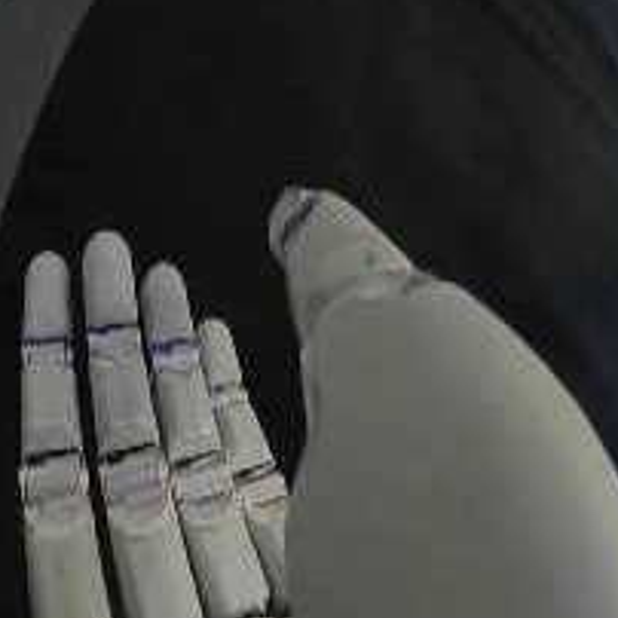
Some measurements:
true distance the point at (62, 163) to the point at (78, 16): 11 cm
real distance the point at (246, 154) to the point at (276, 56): 7 cm
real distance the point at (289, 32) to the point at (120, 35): 13 cm
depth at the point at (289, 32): 31 cm
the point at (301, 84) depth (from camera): 30 cm
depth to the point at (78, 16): 29 cm
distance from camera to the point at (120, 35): 29 cm
